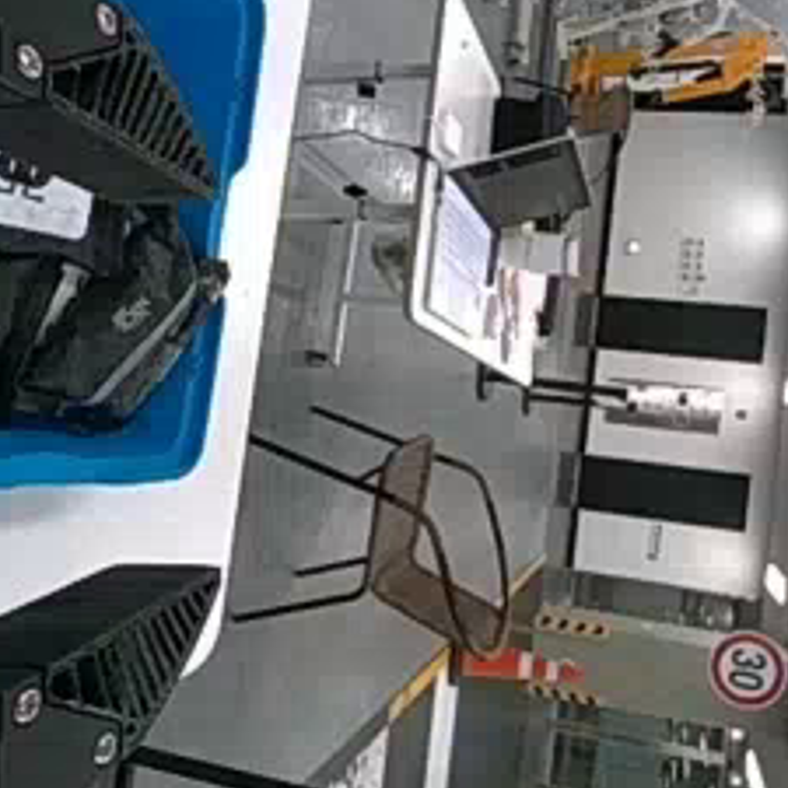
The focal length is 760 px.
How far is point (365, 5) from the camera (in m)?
2.631
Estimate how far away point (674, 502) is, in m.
9.314
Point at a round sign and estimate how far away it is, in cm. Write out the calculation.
Location: (747, 667)
Endpoints: (751, 632), (751, 709)
Apparent span = 709 - 632 = 77 px
Physical span ≈ 45.4 cm
Distance = focal length · physical span / apparent span = 760 · 45.4 / 77 = 448.1 cm
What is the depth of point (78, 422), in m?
0.440
